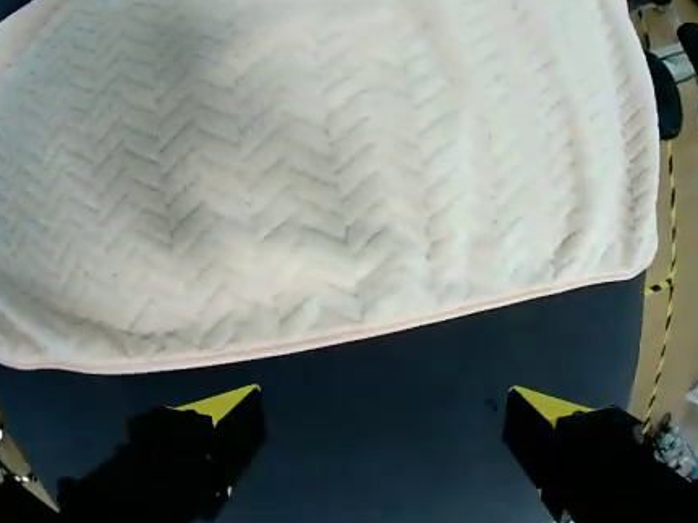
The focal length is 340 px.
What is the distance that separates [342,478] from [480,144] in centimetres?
26.3

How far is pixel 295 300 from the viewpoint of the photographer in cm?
20.1

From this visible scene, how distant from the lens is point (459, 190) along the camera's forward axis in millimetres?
205

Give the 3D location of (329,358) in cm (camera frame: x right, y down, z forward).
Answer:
(-1.3, 6.2, 21.4)

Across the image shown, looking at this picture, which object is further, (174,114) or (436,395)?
(436,395)

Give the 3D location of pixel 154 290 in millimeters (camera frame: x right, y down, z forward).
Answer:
(-124, 17, 191)

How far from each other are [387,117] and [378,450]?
23.2 centimetres

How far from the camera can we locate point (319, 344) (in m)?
0.205

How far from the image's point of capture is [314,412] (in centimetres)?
21.7

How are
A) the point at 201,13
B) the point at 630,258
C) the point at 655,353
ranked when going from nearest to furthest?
1. the point at 201,13
2. the point at 630,258
3. the point at 655,353

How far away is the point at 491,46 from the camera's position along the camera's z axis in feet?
0.638

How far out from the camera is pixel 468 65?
0.195 metres

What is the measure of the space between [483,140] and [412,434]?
0.216 m

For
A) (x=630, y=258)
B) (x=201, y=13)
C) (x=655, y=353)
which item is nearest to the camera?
(x=201, y=13)

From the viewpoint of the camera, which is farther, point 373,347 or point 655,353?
point 655,353

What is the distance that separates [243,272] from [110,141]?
13.4cm

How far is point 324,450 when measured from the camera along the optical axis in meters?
0.222

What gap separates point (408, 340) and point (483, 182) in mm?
116

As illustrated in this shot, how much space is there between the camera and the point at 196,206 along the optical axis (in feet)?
0.623

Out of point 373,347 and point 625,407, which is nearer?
point 373,347

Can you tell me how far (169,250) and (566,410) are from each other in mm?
212

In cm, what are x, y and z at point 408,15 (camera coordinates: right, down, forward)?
(3.5, -17.0, 18.7)

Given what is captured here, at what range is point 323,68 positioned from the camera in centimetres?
18.8
